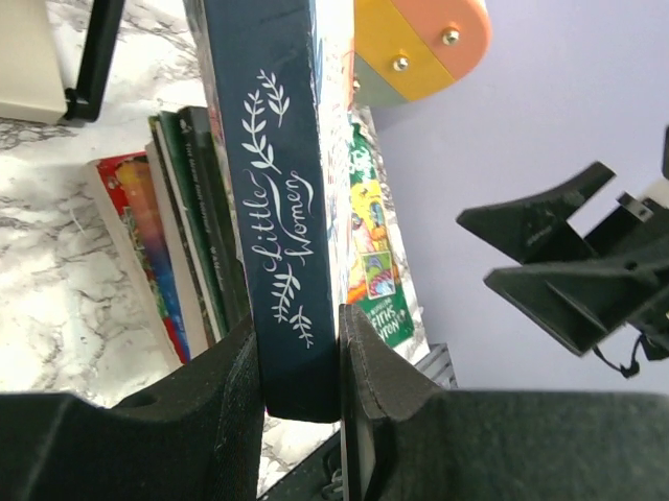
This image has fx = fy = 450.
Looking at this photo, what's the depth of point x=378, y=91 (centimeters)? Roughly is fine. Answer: 70 cm from the camera.
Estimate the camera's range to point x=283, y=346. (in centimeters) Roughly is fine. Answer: Its depth is about 11 cm.
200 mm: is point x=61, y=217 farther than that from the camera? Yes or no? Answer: yes
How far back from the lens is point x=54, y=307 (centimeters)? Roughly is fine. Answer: Roughly 34 cm from the viewpoint.
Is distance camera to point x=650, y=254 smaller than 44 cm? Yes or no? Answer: yes
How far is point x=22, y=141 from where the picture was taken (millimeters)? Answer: Roughly 343 mm from the viewpoint.
